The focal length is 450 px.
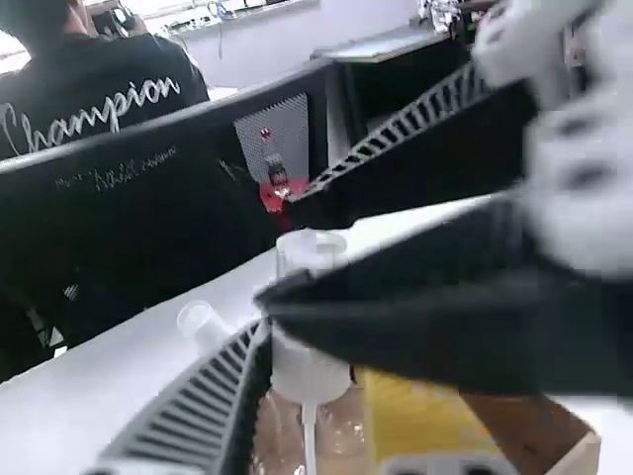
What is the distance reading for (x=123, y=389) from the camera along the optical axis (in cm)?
33.1

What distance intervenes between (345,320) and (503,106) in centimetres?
7.0

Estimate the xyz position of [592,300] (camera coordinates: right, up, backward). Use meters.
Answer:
(0.030, -0.007, -0.047)

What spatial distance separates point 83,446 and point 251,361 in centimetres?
26.7

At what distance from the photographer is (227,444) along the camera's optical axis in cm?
7.9

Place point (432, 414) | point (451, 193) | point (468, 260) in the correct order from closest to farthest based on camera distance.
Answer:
point (468, 260) → point (432, 414) → point (451, 193)

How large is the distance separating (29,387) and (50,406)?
3.3 centimetres

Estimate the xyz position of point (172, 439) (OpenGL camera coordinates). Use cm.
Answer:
(-2.4, -3.6, -7.9)

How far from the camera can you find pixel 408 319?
2.37 inches

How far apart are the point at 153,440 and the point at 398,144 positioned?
0.09 meters

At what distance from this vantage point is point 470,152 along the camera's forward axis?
0.11m

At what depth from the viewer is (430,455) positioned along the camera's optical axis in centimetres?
7.6

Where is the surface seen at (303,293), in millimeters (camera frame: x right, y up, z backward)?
(-1, -10, -78)

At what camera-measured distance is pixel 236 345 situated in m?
0.11

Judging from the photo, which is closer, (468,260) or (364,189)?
(468,260)

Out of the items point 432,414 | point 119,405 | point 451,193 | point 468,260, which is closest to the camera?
point 468,260

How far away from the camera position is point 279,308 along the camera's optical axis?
0.259 feet

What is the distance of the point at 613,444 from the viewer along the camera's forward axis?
0.813 ft

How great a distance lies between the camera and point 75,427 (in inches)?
12.25

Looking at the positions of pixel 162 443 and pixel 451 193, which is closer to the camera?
pixel 162 443

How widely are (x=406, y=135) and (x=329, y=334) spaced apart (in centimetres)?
6.5

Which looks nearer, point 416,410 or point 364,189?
point 416,410

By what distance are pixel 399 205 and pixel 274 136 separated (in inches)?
20.11
